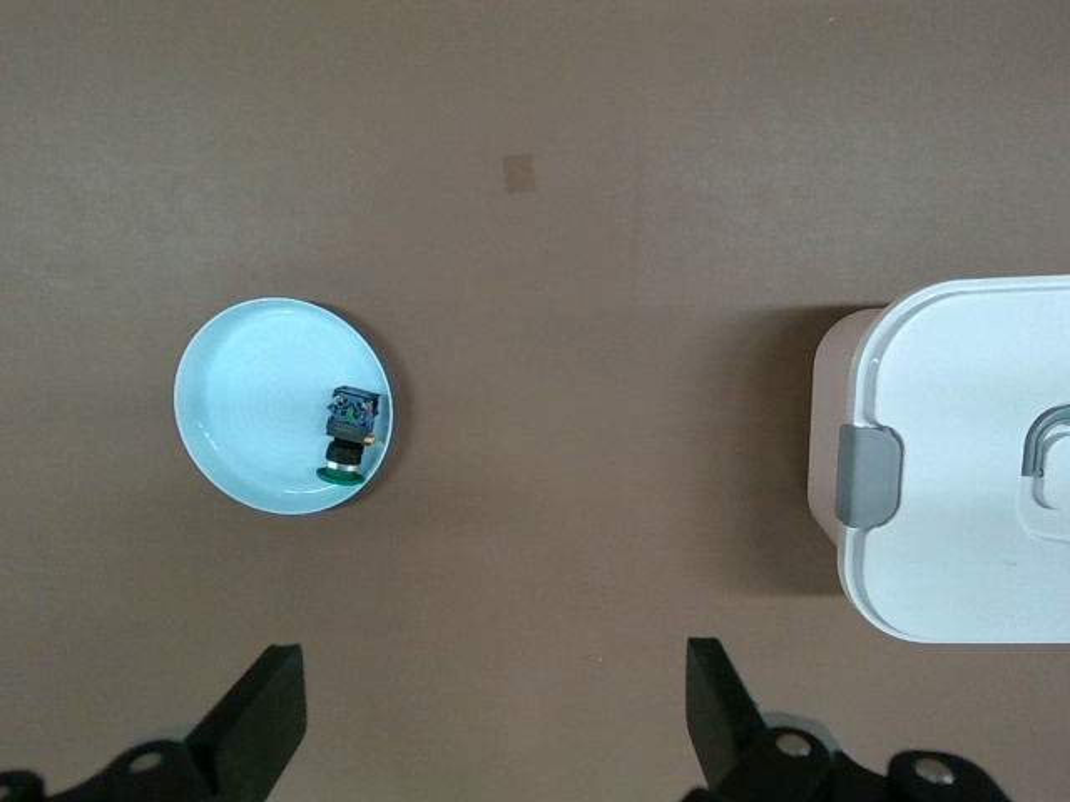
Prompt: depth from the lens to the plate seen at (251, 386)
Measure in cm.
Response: The camera is 56.0 cm from the plate seen at (251, 386).

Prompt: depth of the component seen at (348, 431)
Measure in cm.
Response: The camera is 52.7 cm from the component seen at (348, 431).

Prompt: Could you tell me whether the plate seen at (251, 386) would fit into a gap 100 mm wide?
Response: no

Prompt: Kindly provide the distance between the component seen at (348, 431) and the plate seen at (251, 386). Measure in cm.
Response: Straight line: 10.7 cm.

